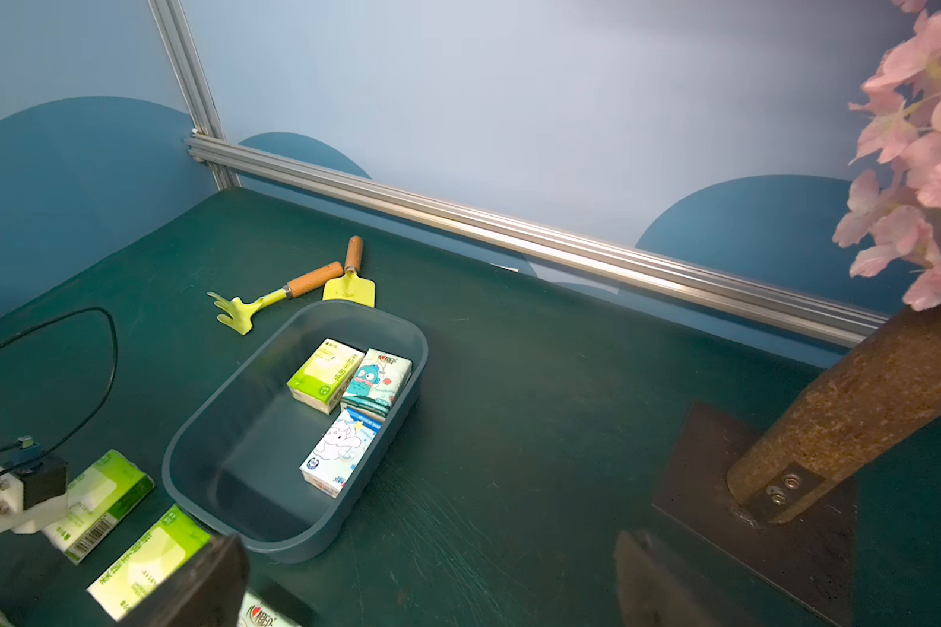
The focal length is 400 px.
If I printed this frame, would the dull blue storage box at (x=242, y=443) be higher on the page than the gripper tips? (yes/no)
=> Yes.
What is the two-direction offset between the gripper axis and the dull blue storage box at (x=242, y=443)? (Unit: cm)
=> Left: 19.0 cm, down: 19.0 cm.
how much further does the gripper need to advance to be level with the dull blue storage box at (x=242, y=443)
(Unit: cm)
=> 26.1 cm.
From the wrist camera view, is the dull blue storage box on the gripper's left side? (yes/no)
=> Yes.
